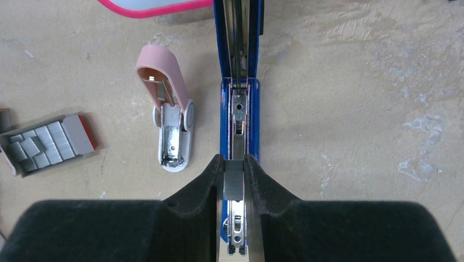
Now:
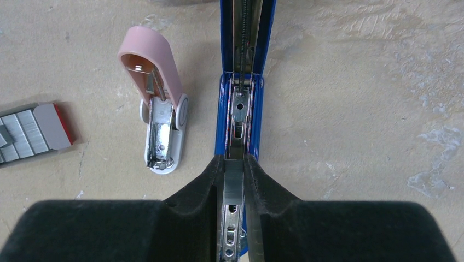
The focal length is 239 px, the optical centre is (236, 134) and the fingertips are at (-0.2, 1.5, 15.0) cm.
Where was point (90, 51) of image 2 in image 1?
[107, 67]
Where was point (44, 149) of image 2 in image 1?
[71, 155]
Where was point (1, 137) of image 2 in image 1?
[35, 147]
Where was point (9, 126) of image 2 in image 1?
[41, 137]
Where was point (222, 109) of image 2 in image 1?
[224, 111]
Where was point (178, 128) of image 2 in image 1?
[187, 129]
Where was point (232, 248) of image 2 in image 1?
[240, 235]
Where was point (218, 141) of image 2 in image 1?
[222, 139]
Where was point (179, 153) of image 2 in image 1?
[189, 152]
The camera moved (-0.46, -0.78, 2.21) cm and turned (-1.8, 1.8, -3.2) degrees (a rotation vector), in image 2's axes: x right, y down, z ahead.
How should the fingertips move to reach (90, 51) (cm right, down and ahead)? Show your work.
Match in image 1: (107, 67)
Lens distortion: small, but there's too little parallax to triangulate reliably
Estimated depth ~ 17.6 cm
Right of the camera ~ -10.9 cm
Down from the camera ~ -6.3 cm
From the fingertips = (right, down, depth) - fingertips = (-10.9, -6.3, 17.6) - (-0.2, 1.5, 15.0) = (-10.7, -7.8, 2.6) cm
Between the fingers? no
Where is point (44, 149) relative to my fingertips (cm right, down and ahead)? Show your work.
Match in image 1: (71, 155)
Lens distortion: small
Without the rotation = (71, 155) rotated by (1.8, -1.8, 3.2) degrees = (59, 138)
Shift in x = 59 - 44 = 15 px
Pixels from centre = 59 - 236 = -177 px
Depth = (focal length * move right - pixels from centre * move ahead) / shift = (239 * (-0.46) - (-177) * 2.21) / 15 = (-109.94 - (-391.17)) / 15 = 281.23 / 15 = 18.7 cm
Right of the camera ~ -15.3 cm
Down from the camera ~ 1.1 cm
From the fingertips = (right, down, depth) - fingertips = (-15.3, 1.1, 18.7) - (-0.2, 1.5, 15.0) = (-15.1, -0.4, 3.7) cm
Between the fingers? no
